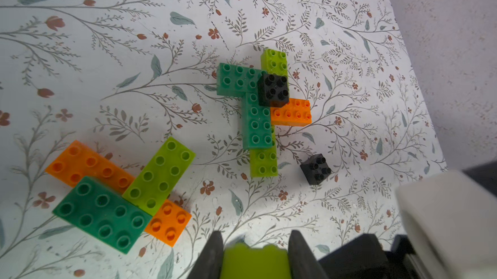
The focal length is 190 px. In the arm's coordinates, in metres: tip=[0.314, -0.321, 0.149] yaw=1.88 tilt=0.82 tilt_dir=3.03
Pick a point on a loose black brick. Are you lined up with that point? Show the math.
Loose black brick: pixel (316, 169)
Spot straight below the gripper: (258, 240)
Gap right in the image ≈ 0.146 m
Gap up in the image ≈ 0.047 m
Image right, in the arm's axes = (cos(yaw), sin(yaw)) = (cos(1.88), sin(1.88)) = (-0.304, 0.953)
Image up, in the arm's axes = (-sin(yaw), cos(yaw)) = (-0.953, -0.304)
Move = gap right · image right + gap up · image up = 0.146 · (-0.304, 0.953) + 0.047 · (-0.953, -0.304) = (-0.089, 0.125) m
New position = tip + move = (0.314, -0.321) + (-0.089, 0.125) = (0.225, -0.196) m
Distance to move = √((-0.089)² + 0.125²) = 0.153 m
Lined up (within 0.02 m)? 0.153 ≥ 0.02, so no
